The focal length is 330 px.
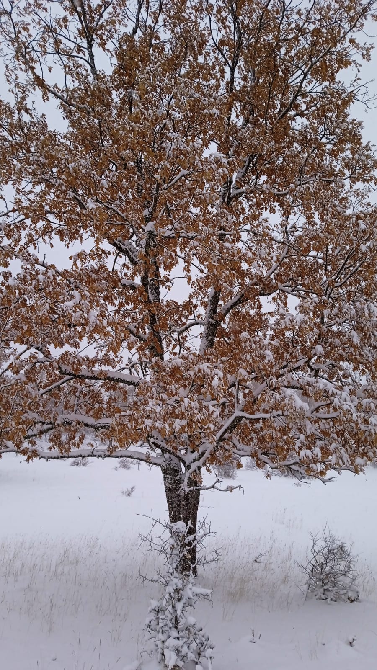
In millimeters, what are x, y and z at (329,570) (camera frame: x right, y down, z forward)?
(2729, 4583, 6484)

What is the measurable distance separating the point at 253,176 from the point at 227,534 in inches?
429

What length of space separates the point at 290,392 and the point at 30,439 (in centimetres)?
433

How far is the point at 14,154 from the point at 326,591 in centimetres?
892

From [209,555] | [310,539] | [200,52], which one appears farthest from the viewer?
[310,539]

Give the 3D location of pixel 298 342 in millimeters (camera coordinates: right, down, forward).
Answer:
(1601, 107, 4863)

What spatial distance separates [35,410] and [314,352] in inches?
181

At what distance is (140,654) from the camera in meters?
3.93

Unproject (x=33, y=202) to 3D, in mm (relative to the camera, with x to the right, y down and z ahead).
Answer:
(-2388, -2045, 5152)

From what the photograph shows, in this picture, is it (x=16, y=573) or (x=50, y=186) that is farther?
(x=16, y=573)

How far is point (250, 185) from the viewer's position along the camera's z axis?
601 centimetres

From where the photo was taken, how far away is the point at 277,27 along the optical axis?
5383 millimetres

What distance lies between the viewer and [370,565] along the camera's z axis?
8633 mm

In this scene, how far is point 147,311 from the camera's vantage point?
17.8 feet

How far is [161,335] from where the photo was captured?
5723mm

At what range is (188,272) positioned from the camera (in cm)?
579

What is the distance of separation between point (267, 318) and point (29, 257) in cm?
440

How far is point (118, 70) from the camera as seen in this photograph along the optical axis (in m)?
5.26

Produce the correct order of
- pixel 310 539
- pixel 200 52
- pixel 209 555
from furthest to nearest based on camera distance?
pixel 310 539
pixel 209 555
pixel 200 52

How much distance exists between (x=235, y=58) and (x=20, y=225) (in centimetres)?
472

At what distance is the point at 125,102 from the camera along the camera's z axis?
202 inches

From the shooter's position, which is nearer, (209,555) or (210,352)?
(210,352)

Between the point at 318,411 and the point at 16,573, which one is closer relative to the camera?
the point at 318,411
